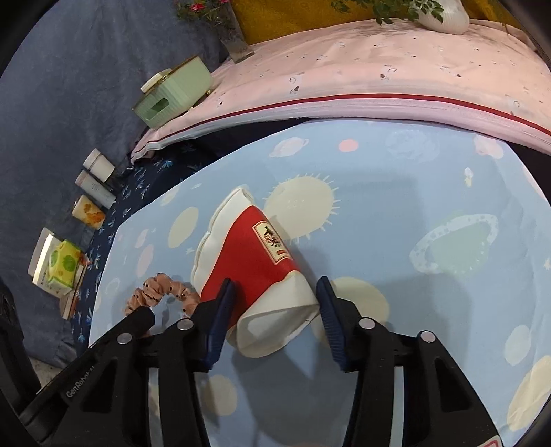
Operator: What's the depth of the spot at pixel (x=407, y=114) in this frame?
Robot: ~15.2 cm
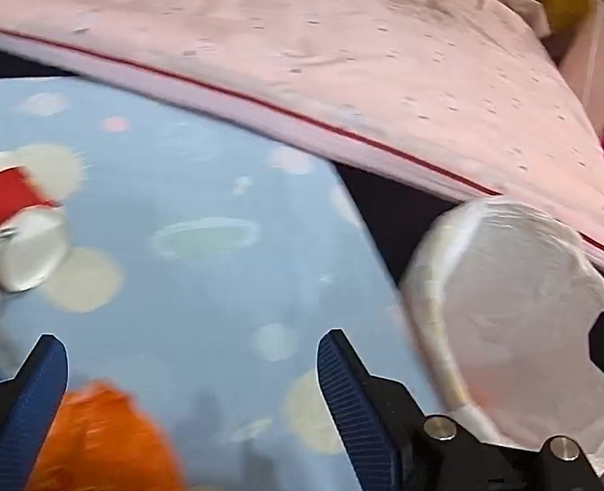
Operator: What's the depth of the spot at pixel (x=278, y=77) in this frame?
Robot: ~37.1 cm
